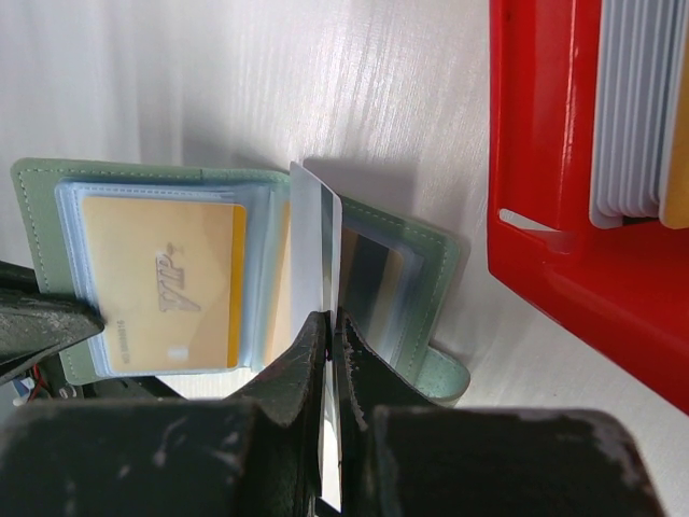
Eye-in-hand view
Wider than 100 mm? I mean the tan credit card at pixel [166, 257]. No.
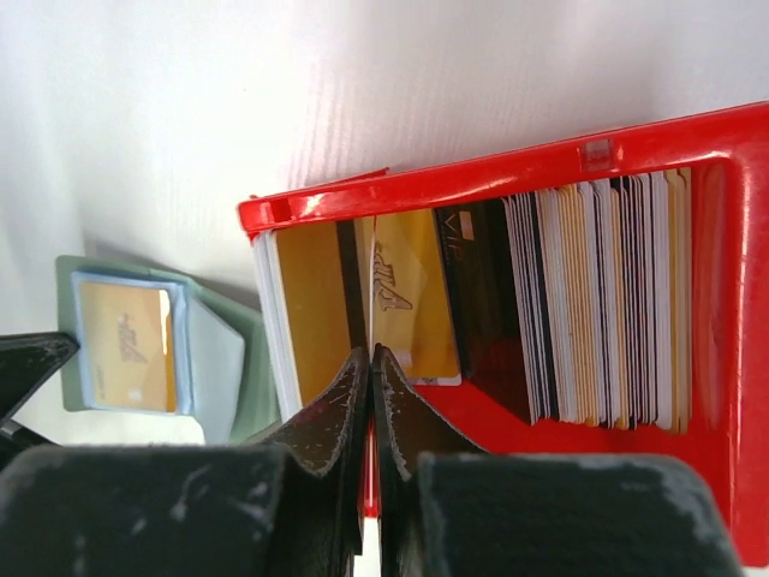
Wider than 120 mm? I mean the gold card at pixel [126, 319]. No.
